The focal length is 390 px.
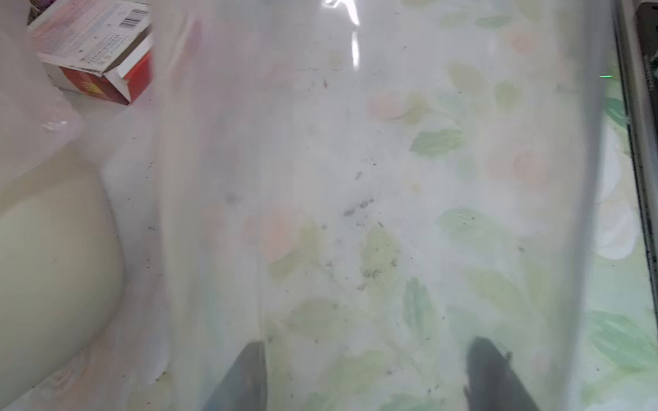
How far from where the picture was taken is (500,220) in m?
0.28

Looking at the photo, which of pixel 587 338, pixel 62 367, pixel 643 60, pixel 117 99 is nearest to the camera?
pixel 587 338

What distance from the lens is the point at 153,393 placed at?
287mm

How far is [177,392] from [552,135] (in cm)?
33.0

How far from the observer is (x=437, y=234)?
0.29 meters

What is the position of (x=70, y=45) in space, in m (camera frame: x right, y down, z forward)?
(-0.263, -0.156, 0.415)

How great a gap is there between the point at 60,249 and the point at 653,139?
44.1 centimetres

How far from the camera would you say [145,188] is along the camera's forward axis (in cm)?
36.9

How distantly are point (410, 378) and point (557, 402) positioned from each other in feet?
0.30

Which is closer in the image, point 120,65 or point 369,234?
point 369,234

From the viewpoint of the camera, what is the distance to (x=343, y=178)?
31.2cm

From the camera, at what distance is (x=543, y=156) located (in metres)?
0.30

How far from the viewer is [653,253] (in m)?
0.27

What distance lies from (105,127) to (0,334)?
22.6cm

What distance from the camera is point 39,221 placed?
23.2cm

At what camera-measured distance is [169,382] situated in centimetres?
28.8

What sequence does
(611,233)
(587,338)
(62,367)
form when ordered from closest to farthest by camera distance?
(587,338)
(611,233)
(62,367)

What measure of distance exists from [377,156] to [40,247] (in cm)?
22.1

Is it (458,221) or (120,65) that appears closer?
(458,221)

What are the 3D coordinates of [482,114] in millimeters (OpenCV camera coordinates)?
(131, -72, 314)

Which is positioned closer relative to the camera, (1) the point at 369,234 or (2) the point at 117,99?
(1) the point at 369,234

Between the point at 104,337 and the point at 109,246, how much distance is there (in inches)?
2.41

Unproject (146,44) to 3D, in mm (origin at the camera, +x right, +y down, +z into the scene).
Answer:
(-186, -157, 408)
